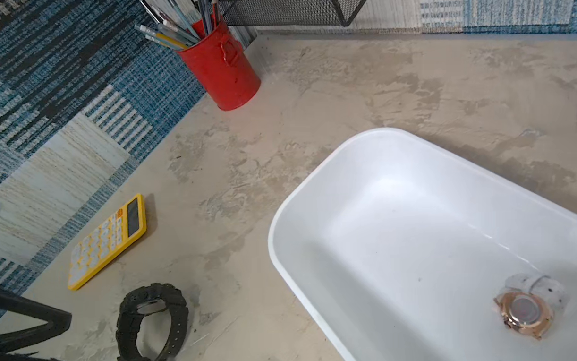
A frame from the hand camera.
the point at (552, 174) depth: 26.4 cm
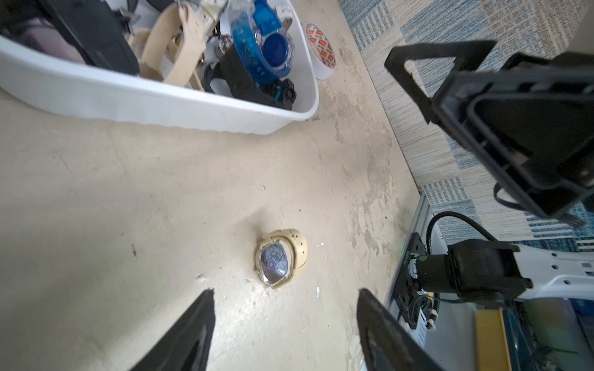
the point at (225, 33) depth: 24.2 cm
